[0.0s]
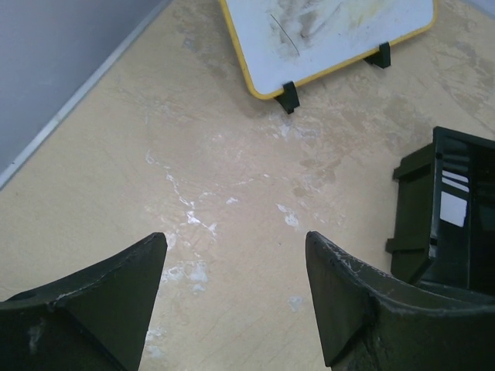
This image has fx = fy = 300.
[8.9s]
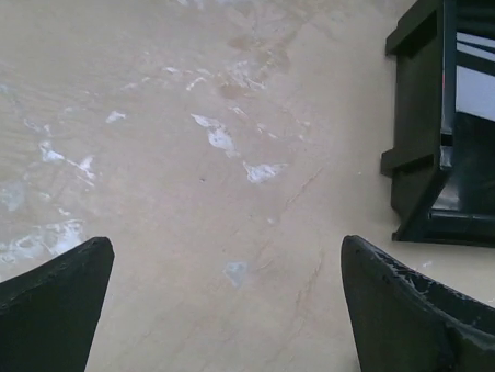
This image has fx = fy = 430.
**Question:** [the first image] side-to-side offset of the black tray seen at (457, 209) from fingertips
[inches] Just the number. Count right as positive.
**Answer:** 10.5

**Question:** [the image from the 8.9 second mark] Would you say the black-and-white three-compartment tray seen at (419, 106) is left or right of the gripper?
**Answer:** right

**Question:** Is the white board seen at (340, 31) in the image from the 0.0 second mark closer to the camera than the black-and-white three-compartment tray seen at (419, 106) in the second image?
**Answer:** No

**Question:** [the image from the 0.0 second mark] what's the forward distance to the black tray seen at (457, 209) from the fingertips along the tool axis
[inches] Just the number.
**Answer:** 5.9

